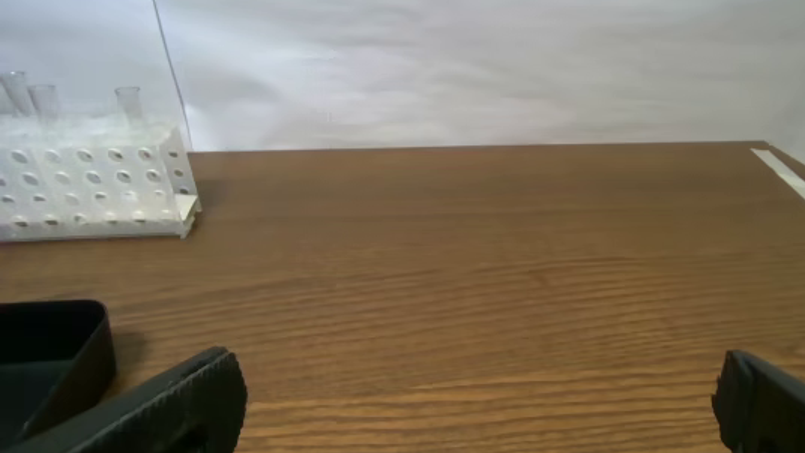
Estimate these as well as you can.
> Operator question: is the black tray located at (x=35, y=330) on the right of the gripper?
No
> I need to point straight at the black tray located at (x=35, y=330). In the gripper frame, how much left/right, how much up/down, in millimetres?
Left by 275 mm / down by 123 mm
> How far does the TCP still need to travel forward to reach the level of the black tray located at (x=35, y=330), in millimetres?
Around 155 mm
